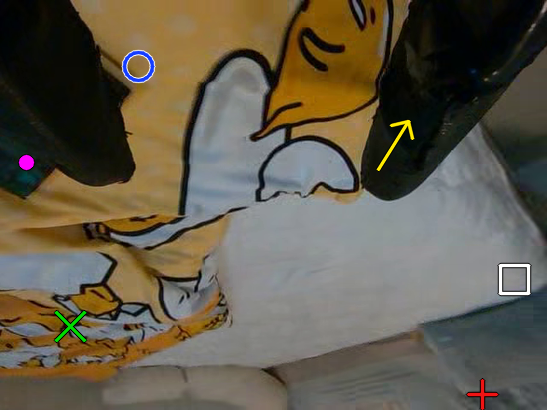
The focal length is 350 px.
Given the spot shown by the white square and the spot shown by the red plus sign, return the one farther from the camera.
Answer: The spot shown by the red plus sign.
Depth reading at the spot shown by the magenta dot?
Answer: About 24.2 cm.
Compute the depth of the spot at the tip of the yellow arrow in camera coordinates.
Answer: About 7.2 cm.
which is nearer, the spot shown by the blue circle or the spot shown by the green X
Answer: The spot shown by the blue circle.
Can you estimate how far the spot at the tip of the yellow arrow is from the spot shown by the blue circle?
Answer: About 17.7 cm.
